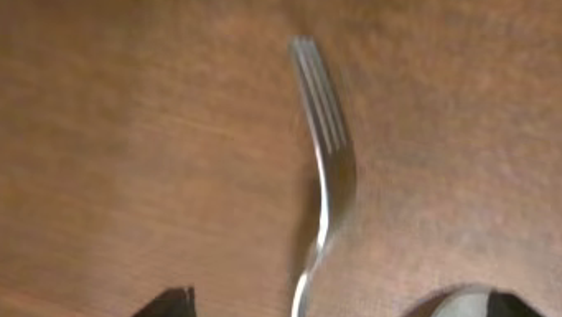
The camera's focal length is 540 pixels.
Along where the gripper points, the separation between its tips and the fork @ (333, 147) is 8 centimetres.
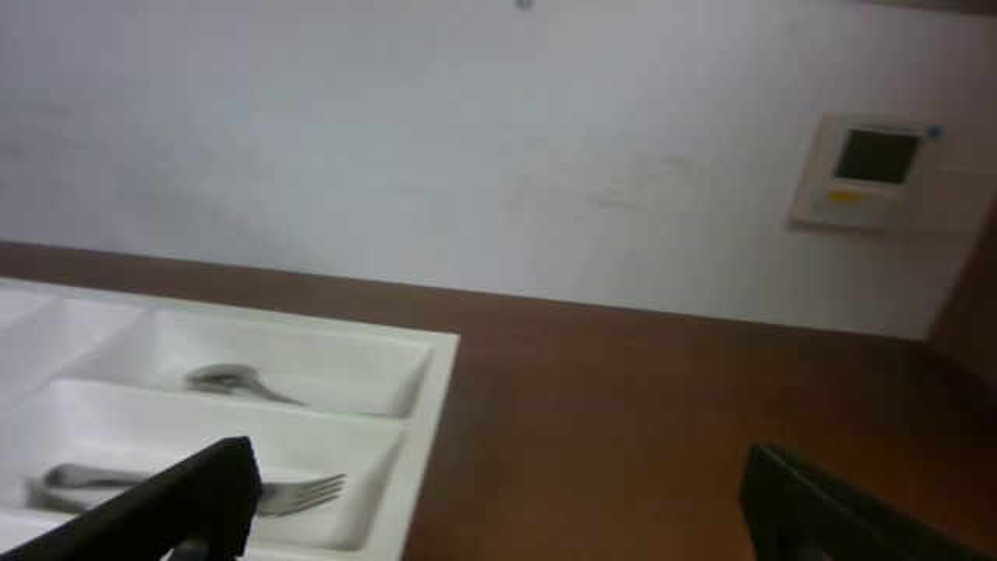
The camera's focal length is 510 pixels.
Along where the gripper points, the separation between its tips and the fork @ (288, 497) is 16 centimetres.
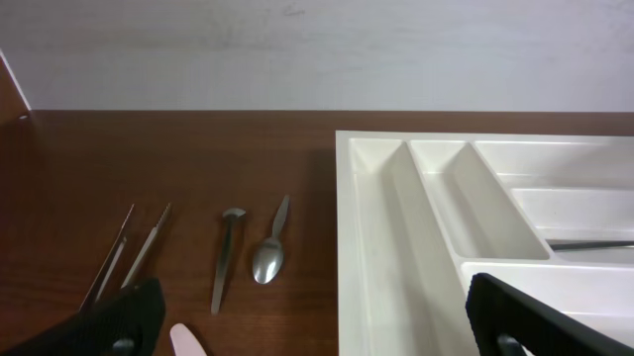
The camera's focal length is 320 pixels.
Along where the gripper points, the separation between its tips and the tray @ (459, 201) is 27 centimetres.
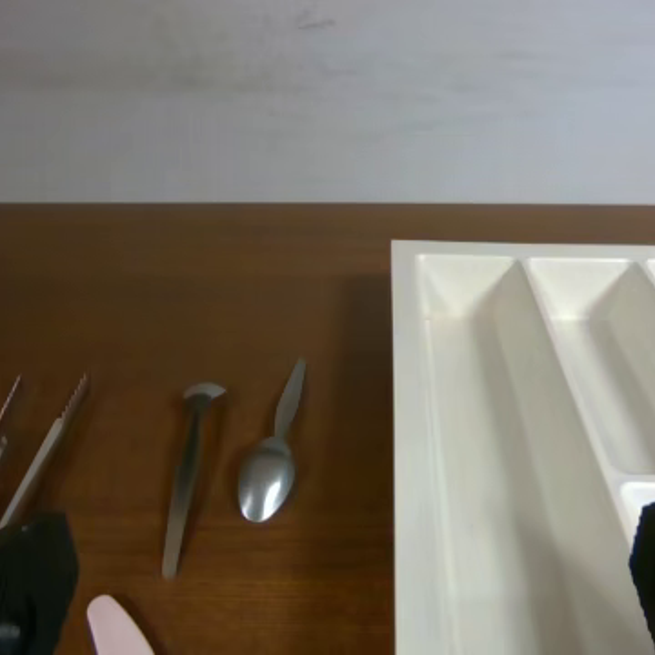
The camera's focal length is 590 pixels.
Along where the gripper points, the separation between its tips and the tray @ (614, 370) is 27 centimetres.
